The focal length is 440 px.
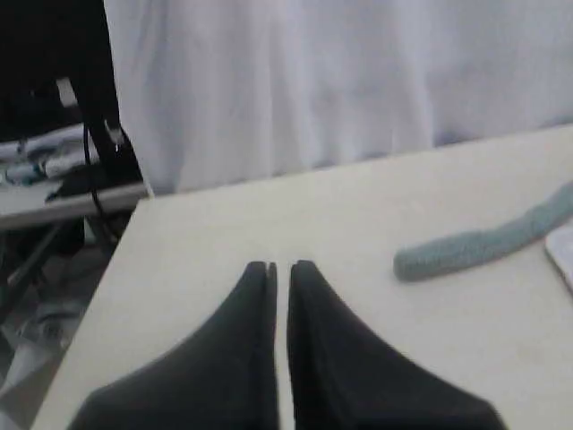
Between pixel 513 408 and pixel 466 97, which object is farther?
pixel 466 97

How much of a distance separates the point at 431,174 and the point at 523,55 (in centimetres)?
22.2

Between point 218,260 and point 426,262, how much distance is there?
0.234m

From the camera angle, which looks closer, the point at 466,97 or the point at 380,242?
the point at 380,242

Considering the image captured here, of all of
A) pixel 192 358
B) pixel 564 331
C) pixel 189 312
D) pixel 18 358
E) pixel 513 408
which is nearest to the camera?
pixel 192 358

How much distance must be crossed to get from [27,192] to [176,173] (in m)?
0.374

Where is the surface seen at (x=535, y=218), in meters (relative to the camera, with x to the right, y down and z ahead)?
(0.275, 0.026, 0.487)

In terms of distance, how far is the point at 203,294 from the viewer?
0.470 metres

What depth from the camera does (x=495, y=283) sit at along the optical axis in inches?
16.16

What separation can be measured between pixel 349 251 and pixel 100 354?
27.1 centimetres

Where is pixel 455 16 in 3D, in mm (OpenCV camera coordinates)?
(236, -246, 615)

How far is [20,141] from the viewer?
116.7cm

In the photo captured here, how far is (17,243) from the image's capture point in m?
1.273

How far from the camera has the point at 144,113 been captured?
647 mm

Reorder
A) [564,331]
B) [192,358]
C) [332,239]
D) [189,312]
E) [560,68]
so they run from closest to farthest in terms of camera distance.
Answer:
[192,358], [564,331], [189,312], [332,239], [560,68]

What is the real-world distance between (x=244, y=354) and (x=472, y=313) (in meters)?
0.363

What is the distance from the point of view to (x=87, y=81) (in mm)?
740

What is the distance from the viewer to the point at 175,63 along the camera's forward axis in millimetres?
613

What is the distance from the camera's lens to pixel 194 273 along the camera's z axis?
0.506 metres

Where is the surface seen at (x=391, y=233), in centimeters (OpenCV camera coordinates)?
(12.4, 4.5, 51.0)

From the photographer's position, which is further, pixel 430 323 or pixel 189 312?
pixel 189 312

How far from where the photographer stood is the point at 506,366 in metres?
0.333

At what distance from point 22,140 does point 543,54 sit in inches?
46.61
